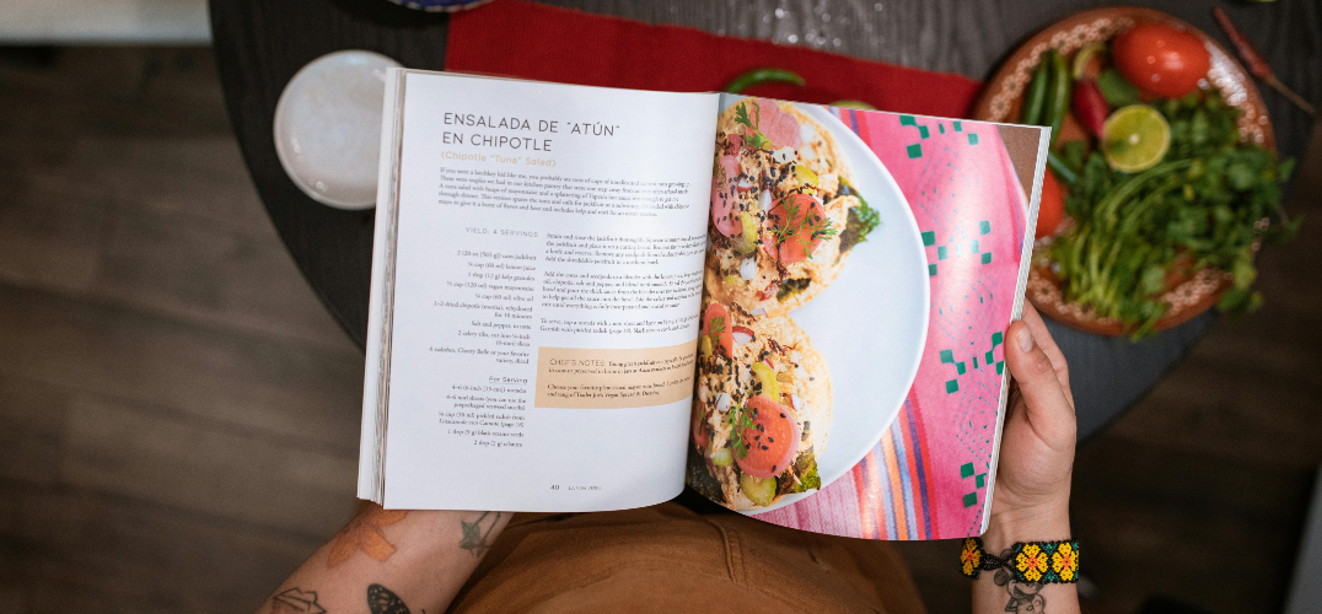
Q1. Is the breadth of the cookbook page at <858, 313> smaller than 3.7 inches? Yes or no?
A1. no

Q2. Is the breadth of the cilantro bunch smaller than 14 inches? Yes or no?
A2. yes

Q3. Among the open cookbook and the beaded bracelet, which one is larger lengthwise?
A3. open cookbook

Q4. camera to the open cookbook distance pls
I need it in inches. Digits only.
A4. 18.6

Q5. Which is further off, the cilantro bunch or the cookbook page at <858, 313>?
A5. cilantro bunch

Q6. What's the camera depth reading for the beaded bracelet in inches? Digits only.
A6. 20.9

